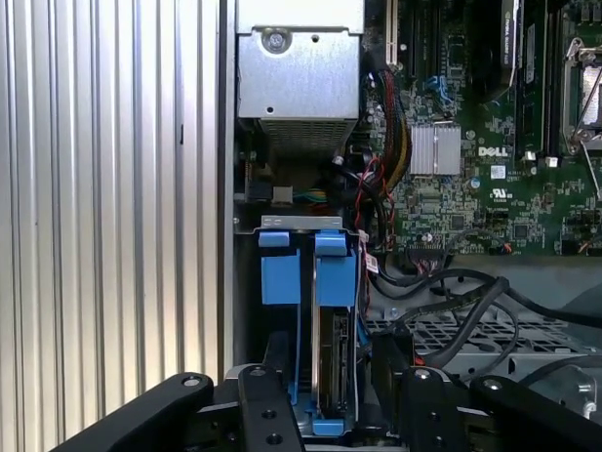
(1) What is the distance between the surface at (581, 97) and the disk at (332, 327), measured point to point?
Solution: 31.6 cm
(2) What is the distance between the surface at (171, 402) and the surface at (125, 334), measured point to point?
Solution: 31.4 cm
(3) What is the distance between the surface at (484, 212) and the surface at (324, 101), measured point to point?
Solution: 21.8 cm
